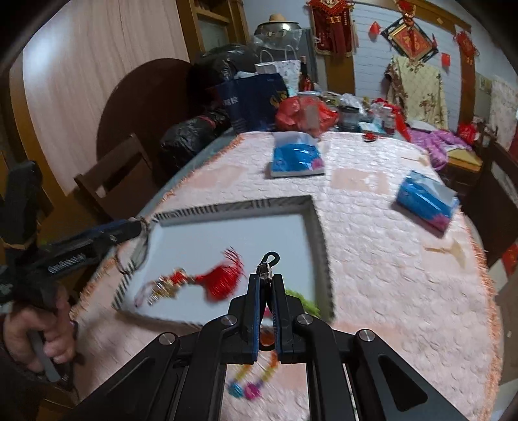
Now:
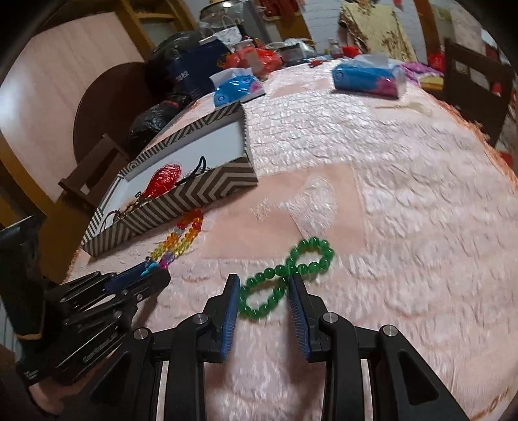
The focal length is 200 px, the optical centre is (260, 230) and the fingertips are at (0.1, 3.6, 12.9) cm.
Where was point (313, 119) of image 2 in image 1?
[376, 252]
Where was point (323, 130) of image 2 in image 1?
[383, 273]
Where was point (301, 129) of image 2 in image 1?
[365, 263]
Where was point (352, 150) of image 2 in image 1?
[402, 311]
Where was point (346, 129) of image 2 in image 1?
[401, 279]
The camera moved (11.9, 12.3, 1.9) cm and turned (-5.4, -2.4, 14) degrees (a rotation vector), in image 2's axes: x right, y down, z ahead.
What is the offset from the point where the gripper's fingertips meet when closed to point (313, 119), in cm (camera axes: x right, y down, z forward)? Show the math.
In image 1: (376, 252)
Lens distortion: too large to triangulate
Depth ≈ 25.0 cm
Right of the camera ≈ 7.7 cm
Down from the camera ≈ -16.0 cm
Offset = (right, down, depth) − fingertips = (7.7, -16.0, 25.0) − (0.1, 3.6, 12.9) = (7.6, -19.6, 12.1) cm
Is that point where the fingertips would close? no
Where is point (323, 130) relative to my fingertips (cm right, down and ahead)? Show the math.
In image 1: (383, 273)
Lens distortion: too large to triangulate
Depth ≈ 22.5 cm
Right of the camera ≈ 8.1 cm
Down from the camera ≈ -12.9 cm
Offset = (right, down, depth) − fingertips = (8.1, -12.9, 22.5) − (0.1, 3.6, 12.9) = (8.0, -16.5, 9.6) cm
Is that point where the fingertips would close? no
